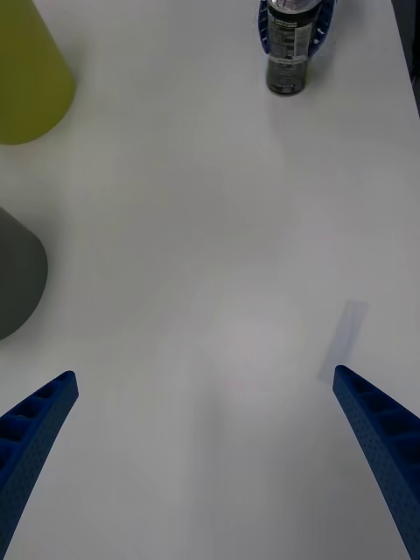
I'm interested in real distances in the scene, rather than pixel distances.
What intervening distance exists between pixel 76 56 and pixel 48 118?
131 mm

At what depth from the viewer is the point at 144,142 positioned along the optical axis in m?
0.45

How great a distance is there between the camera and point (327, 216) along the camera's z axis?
1.212ft

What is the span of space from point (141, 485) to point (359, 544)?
0.622ft

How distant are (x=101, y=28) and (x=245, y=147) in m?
0.34

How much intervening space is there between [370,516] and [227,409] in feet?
0.46

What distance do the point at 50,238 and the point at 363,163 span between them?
0.38m

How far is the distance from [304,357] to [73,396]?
230mm

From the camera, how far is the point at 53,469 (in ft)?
1.12

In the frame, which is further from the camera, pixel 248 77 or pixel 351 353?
pixel 248 77

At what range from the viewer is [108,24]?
20.94 inches

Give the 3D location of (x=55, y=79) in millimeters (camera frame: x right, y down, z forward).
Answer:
(-205, -272, 456)

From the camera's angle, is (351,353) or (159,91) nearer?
(351,353)

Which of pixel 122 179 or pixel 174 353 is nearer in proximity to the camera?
pixel 174 353

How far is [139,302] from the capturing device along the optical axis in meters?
0.38

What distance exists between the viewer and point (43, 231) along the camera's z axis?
438 millimetres

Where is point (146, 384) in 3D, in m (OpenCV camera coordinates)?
(-0.064, 0.106, 0.353)

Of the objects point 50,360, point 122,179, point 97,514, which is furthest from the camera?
point 122,179

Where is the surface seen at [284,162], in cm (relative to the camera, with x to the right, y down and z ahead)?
(8.9, -13.9, 40.0)

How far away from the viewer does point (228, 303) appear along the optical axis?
1.190ft

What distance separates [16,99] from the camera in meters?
0.43

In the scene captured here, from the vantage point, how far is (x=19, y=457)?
108 mm

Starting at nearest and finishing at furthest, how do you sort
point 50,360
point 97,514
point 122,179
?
point 97,514 < point 50,360 < point 122,179
